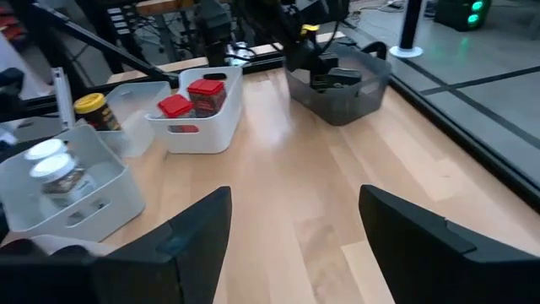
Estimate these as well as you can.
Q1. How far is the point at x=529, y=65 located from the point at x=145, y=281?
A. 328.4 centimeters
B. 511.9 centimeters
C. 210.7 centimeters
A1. A

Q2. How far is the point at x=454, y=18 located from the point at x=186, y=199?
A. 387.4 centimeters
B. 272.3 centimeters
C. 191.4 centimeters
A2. A

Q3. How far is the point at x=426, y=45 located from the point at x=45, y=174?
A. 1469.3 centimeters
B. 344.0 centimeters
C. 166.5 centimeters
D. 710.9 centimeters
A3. B

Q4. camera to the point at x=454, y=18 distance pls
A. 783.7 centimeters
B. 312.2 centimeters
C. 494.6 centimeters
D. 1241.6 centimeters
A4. B

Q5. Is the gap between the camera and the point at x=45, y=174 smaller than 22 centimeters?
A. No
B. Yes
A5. A

